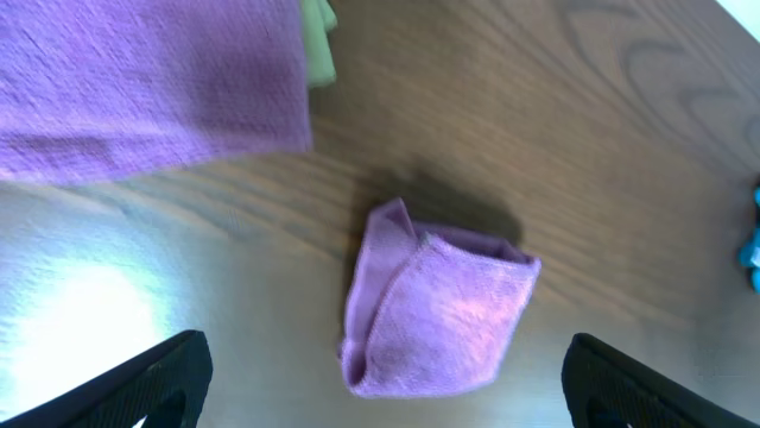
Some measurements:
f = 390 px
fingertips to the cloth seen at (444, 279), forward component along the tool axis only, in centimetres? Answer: 12.8cm.
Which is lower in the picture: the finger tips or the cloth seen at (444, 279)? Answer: The finger tips.
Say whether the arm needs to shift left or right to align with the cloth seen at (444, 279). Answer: Right.
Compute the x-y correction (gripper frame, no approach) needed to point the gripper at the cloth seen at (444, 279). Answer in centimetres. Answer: 3.9cm to the right and 7.0cm down.
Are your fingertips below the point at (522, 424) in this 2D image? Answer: No.
